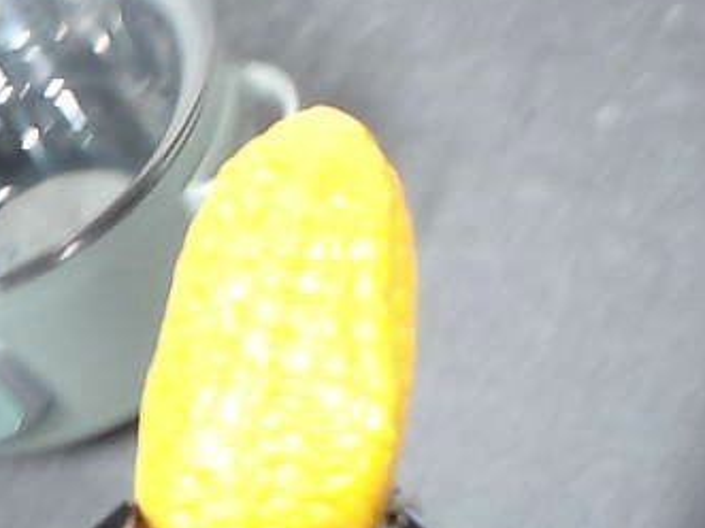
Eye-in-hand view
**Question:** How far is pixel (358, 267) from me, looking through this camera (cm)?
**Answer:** About 11.7 cm.

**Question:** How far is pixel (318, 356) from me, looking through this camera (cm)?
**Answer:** About 11.4 cm.

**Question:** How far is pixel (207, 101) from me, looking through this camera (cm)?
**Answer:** About 39.4 cm.

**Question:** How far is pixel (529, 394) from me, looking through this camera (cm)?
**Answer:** About 44.0 cm.

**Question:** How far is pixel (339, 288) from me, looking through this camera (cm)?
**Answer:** About 11.6 cm.

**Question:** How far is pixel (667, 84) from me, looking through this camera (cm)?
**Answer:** About 53.8 cm.

